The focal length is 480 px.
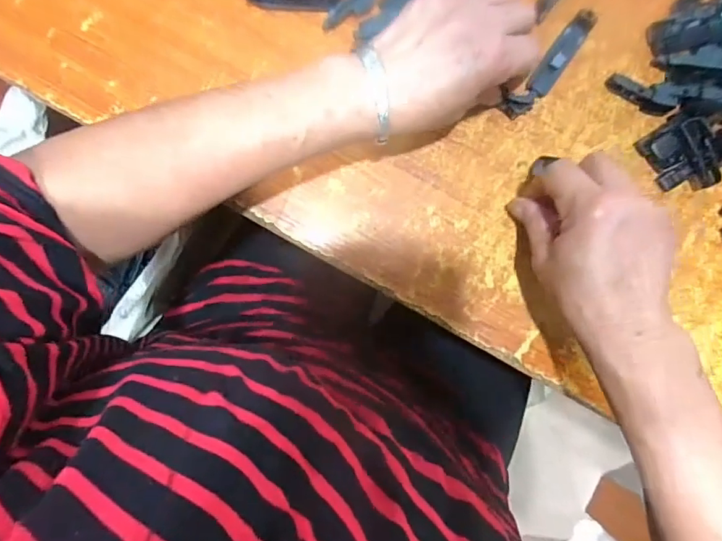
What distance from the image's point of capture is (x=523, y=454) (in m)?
1.010

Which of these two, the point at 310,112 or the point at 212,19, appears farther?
the point at 212,19

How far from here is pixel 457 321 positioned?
36.8 centimetres

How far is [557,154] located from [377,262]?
0.163 metres

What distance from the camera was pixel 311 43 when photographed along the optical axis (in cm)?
36.8

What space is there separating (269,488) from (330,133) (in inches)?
7.66

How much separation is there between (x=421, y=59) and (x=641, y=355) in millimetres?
212

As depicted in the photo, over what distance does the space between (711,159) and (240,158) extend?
1.109 feet

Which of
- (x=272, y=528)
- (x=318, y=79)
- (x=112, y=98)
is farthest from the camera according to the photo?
(x=112, y=98)

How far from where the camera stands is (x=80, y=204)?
0.239 m

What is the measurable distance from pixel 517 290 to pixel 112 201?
283 mm

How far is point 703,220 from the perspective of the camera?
0.381 meters

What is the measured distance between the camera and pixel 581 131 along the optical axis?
0.379m

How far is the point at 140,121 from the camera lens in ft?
0.841

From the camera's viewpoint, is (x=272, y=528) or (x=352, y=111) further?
(x=352, y=111)

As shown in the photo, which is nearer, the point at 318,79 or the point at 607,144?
the point at 318,79

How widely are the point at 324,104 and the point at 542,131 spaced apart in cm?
19.1

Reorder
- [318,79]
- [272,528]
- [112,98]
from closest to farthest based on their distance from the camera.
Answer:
[272,528]
[318,79]
[112,98]

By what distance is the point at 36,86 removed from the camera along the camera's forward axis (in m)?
0.351

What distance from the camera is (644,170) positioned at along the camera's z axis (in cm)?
38.1

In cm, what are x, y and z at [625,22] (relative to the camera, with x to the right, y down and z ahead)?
(20.7, -19.6, 38.2)

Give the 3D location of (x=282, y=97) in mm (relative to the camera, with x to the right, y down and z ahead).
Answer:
(-45, -99, 268)

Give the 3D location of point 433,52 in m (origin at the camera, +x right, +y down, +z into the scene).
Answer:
(0.043, -0.132, 0.287)
